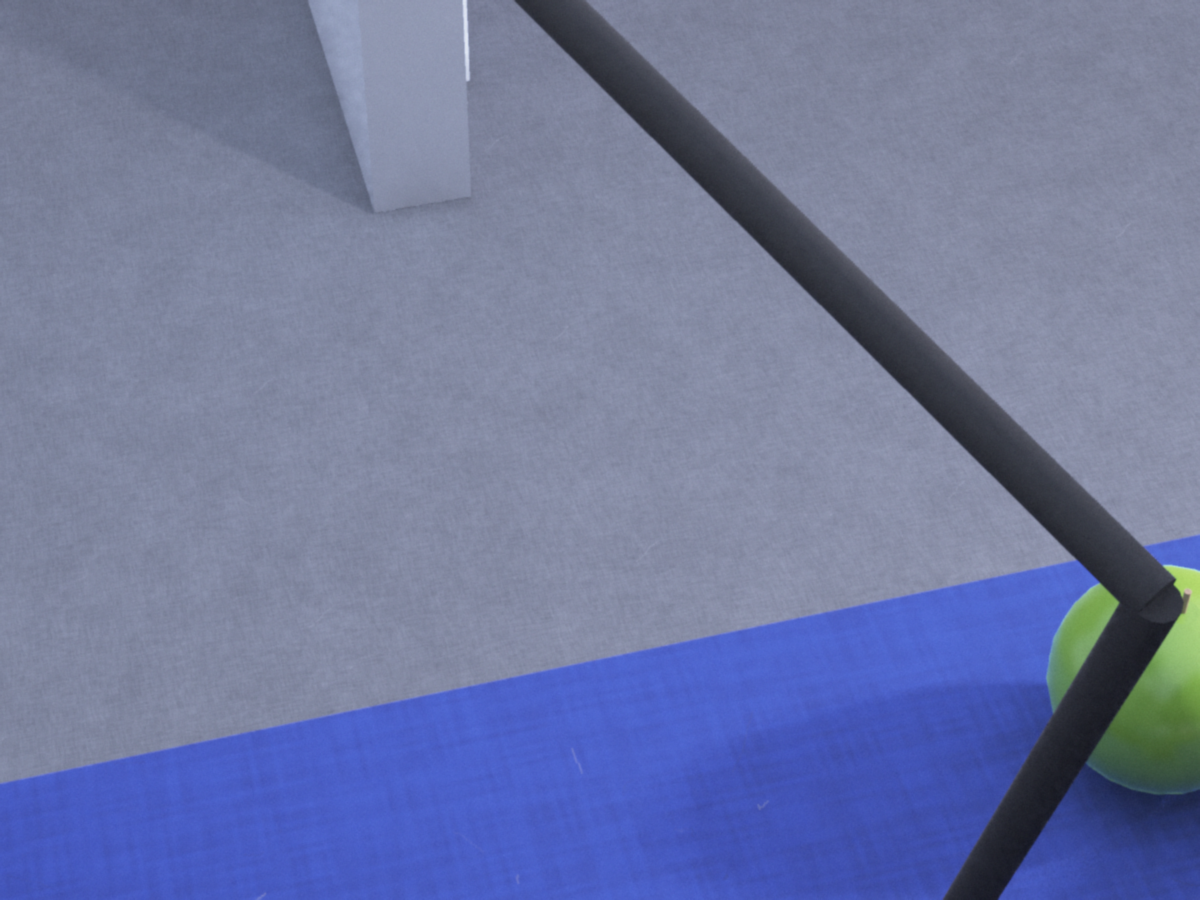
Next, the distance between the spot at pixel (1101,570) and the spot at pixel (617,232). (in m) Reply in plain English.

The estimated distance from the spot at pixel (617,232) to the spot at pixel (1101,570) is 1.94m.

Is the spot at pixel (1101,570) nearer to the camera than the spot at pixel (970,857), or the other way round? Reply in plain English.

Of the spot at pixel (970,857) and the spot at pixel (1101,570), nearest the camera position is the spot at pixel (1101,570).

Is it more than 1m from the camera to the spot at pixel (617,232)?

yes

